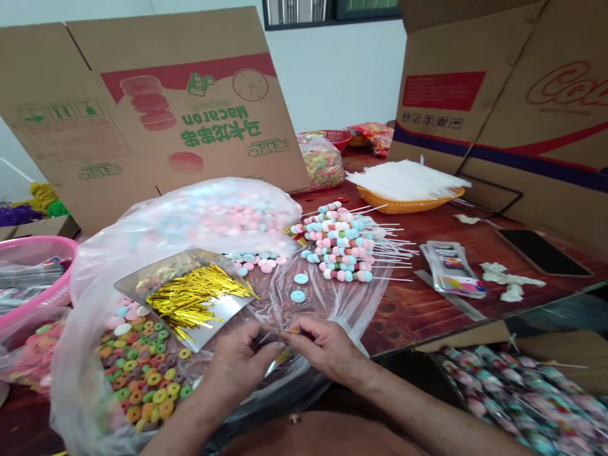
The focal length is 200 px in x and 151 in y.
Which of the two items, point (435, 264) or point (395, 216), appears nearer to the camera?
point (435, 264)

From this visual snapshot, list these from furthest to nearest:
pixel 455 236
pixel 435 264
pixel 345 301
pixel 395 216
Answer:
pixel 395 216 > pixel 455 236 > pixel 435 264 > pixel 345 301

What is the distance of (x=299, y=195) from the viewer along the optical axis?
2.438 feet

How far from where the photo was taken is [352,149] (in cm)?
116.9

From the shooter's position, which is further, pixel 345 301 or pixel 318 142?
pixel 318 142

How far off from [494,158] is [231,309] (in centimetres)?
76.5

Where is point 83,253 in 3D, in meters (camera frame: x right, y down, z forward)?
(-0.403, 0.062, 0.302)

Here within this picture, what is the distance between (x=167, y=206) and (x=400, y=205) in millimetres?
594

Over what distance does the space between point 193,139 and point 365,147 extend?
96.0 centimetres

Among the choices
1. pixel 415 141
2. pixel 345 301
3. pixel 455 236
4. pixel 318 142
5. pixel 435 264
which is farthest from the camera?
pixel 318 142

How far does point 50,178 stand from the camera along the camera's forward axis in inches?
16.64

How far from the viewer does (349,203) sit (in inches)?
27.88

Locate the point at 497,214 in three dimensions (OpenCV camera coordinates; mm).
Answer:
(531, -50, 671)

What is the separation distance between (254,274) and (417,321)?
314 mm

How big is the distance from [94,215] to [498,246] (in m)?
1.063

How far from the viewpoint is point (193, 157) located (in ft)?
1.809

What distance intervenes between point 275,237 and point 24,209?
245.8cm

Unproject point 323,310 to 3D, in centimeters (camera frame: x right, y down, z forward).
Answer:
(3.2, 19.9, 37.5)

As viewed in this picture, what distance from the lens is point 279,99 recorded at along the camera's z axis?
1.975ft

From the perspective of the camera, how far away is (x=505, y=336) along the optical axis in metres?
0.683

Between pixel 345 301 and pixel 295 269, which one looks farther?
pixel 295 269

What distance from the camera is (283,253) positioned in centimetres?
47.0

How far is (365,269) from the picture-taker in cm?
44.5
